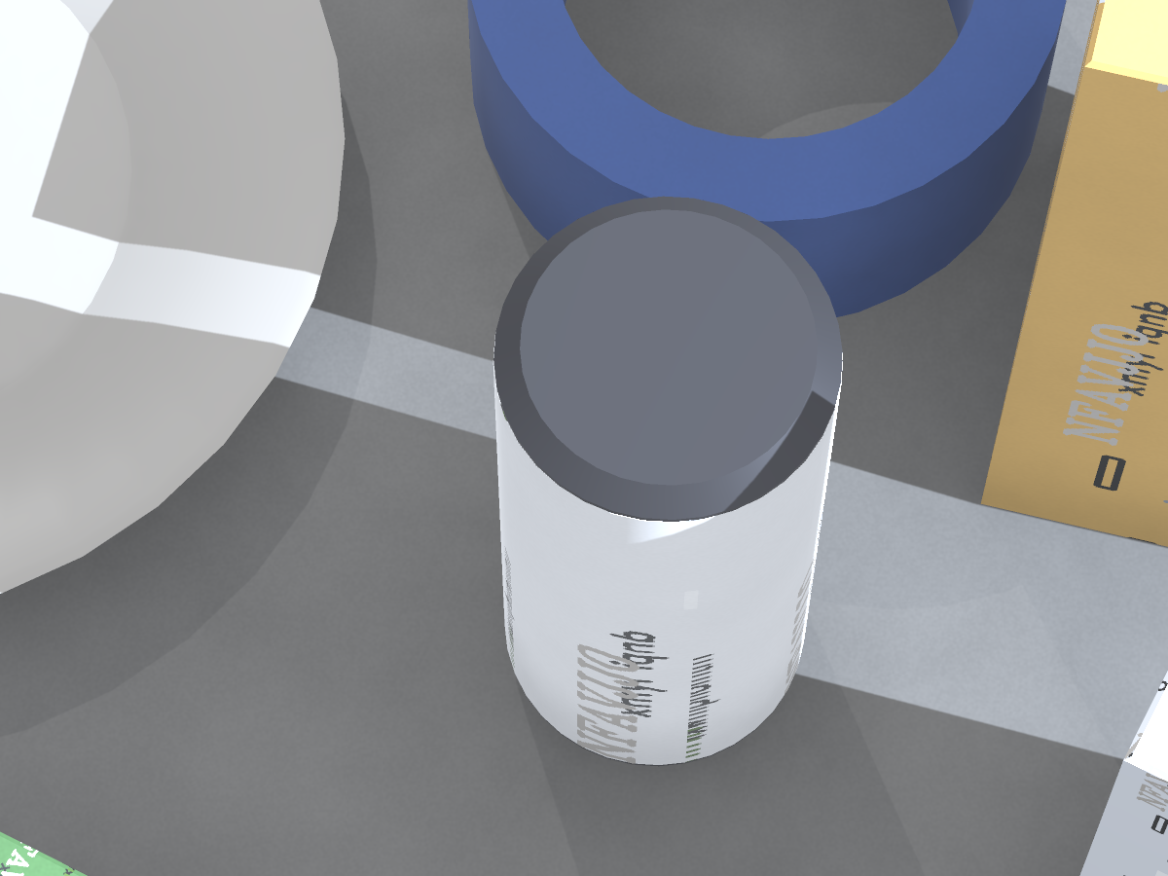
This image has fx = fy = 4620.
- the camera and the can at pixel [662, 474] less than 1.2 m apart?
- Yes
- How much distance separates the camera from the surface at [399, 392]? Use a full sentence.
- Looking through the camera, the surface at [399, 392] is about 0.84 m away.
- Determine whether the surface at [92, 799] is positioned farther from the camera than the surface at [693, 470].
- Yes
